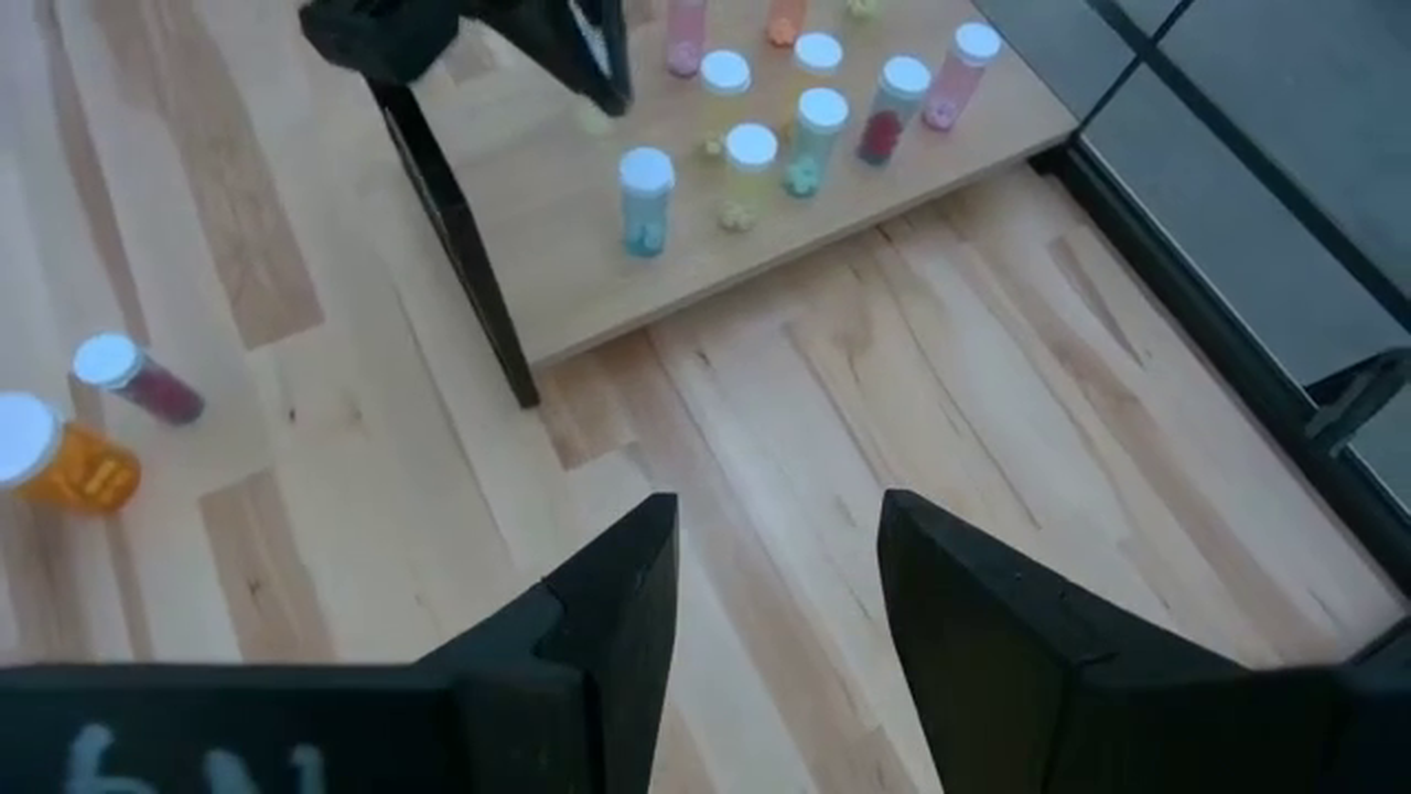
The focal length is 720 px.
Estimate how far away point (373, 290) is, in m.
0.428
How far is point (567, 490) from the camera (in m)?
0.393
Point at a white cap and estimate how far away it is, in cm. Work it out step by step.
Location: (31, 426)
Edge pixels: (30, 395), (30, 477)
Apparent span = 477 - 395 = 82 px
True span: about 3.7 cm
Distance = focal length * true span / apparent span = 720 * 3.7 / 82 = 32.5 cm
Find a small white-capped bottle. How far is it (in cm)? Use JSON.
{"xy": [644, 166], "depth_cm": 35.1}
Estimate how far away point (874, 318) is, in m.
0.459
